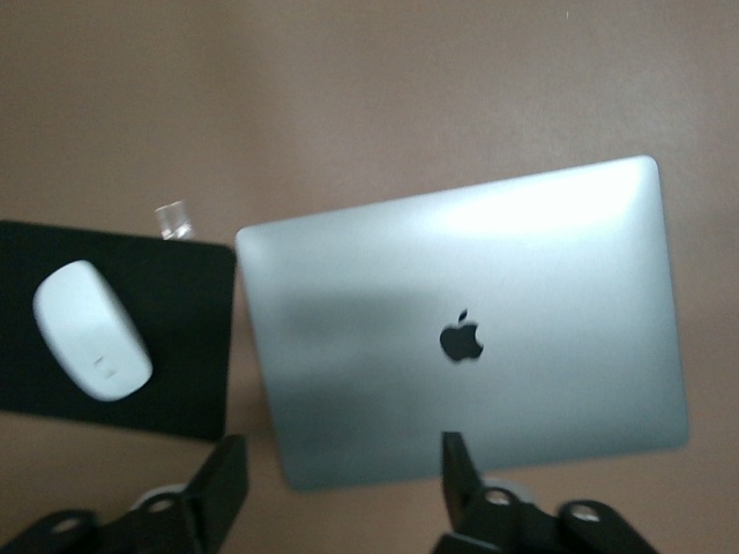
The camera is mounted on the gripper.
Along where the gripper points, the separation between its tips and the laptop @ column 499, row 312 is 16cm.
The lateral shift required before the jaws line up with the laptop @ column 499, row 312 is 10cm to the right.
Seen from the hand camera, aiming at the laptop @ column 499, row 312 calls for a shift up.
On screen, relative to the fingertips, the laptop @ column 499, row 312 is higher.
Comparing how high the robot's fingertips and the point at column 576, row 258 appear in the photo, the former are lower.
